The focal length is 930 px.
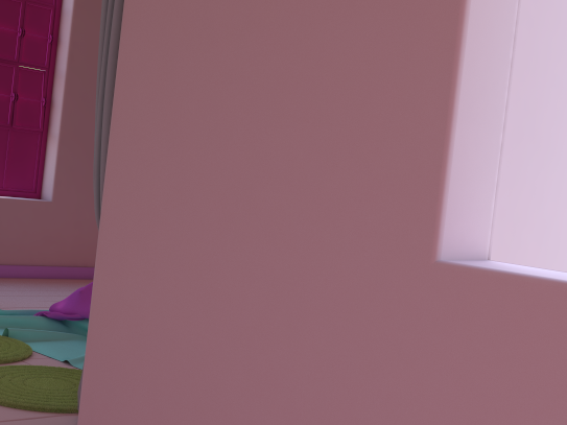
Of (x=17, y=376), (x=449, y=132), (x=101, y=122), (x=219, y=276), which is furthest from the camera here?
(x=17, y=376)

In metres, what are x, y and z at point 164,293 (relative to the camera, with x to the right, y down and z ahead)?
(-0.39, 0.27, 3.00)

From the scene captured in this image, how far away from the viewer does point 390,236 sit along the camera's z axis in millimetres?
2402

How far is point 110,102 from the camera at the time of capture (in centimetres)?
333

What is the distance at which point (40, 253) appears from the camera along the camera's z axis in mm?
8257

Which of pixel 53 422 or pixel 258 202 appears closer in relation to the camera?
pixel 258 202

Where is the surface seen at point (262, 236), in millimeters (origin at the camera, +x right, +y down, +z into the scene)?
(-62, 70, 2711)

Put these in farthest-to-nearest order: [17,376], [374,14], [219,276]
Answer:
1. [17,376]
2. [219,276]
3. [374,14]

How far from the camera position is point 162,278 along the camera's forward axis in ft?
9.89

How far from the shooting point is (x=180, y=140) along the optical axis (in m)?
2.99

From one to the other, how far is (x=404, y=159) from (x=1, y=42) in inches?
253

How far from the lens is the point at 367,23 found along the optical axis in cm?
249

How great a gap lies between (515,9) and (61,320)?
13.3 ft

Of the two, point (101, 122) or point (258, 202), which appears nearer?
point (258, 202)

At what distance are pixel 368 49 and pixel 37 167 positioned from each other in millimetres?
6403

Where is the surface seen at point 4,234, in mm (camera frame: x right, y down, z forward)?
(-2450, 194, 7974)

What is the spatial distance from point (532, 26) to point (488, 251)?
0.67 meters

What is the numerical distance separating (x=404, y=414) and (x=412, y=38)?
945 millimetres

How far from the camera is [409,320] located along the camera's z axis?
7.69 feet

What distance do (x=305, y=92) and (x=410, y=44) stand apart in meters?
0.36

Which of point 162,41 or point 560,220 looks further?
point 162,41

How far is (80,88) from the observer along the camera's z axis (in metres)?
8.40

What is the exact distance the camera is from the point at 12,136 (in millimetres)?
8169
